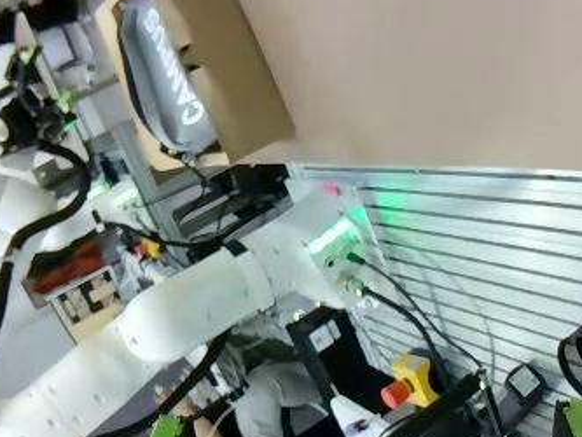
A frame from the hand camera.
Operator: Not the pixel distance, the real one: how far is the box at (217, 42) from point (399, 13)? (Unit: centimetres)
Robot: 25.3 cm
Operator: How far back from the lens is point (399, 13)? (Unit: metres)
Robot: 0.451 m
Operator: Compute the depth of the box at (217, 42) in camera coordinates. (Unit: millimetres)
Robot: 648 mm
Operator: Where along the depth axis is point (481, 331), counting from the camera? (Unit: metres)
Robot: 0.829 m
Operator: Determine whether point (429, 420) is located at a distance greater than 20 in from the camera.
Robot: yes
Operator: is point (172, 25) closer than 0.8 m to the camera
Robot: yes
